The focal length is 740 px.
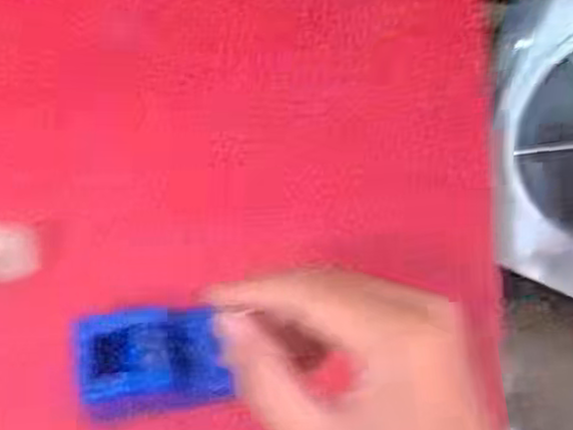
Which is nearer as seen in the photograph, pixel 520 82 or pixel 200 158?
pixel 200 158

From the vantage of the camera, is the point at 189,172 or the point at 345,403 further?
the point at 189,172

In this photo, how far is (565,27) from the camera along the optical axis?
88.2cm

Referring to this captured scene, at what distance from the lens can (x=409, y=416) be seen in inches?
10.70

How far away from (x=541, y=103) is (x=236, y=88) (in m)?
0.533

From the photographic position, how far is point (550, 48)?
889mm

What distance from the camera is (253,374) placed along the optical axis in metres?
0.292

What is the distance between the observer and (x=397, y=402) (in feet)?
0.894

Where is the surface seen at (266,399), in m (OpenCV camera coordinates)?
(-0.008, 0.073, 0.291)

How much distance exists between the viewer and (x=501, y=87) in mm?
901

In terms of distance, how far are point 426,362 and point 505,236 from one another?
0.694m

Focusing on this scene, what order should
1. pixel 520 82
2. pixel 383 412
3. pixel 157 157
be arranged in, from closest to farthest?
pixel 383 412 → pixel 157 157 → pixel 520 82

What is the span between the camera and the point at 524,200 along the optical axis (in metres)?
0.928

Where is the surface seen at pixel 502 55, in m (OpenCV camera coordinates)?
(0.252, -0.187, 0.907)

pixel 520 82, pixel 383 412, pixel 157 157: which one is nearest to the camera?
pixel 383 412

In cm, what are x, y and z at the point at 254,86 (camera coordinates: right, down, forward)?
(-2.5, -9.9, 57.7)

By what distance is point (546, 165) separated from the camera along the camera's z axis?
0.977 m

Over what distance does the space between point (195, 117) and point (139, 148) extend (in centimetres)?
5.1

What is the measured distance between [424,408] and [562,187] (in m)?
0.754

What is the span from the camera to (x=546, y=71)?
895mm

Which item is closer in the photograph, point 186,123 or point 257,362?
point 257,362

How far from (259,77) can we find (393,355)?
0.349 meters

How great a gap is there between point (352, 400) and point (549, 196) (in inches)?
30.32
